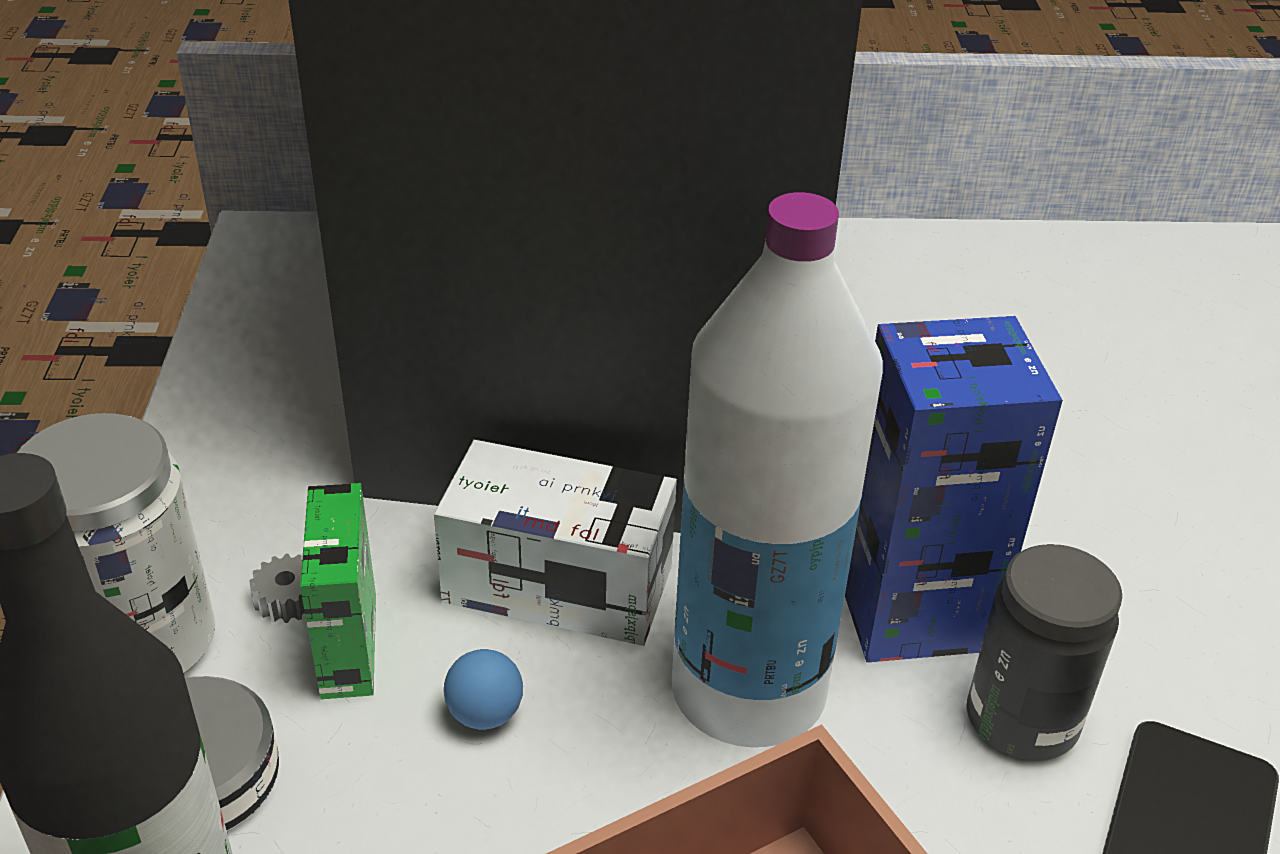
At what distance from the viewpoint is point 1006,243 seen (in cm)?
117.6

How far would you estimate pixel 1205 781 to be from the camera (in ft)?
2.52

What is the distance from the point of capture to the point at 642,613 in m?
0.82

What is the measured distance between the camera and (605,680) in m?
0.82

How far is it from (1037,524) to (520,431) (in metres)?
0.33

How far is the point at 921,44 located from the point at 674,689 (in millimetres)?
2737

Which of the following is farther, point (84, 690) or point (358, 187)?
point (358, 187)

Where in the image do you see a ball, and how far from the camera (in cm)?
(483, 689), 76.5 cm

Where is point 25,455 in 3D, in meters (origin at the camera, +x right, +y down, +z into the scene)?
(-0.211, 0.010, 0.500)

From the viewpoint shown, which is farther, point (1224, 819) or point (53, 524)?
point (1224, 819)

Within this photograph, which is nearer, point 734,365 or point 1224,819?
point 734,365

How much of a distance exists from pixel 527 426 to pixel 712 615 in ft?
0.65

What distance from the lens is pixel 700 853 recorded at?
0.70m

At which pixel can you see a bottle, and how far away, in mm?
(772, 485), 663 mm

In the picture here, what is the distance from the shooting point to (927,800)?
2.507 ft

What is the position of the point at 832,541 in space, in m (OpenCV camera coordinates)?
(0.092, 0.055, 0.698)

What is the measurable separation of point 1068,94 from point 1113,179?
0.302 ft

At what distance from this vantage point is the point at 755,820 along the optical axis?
2.339ft

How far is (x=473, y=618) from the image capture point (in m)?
0.85
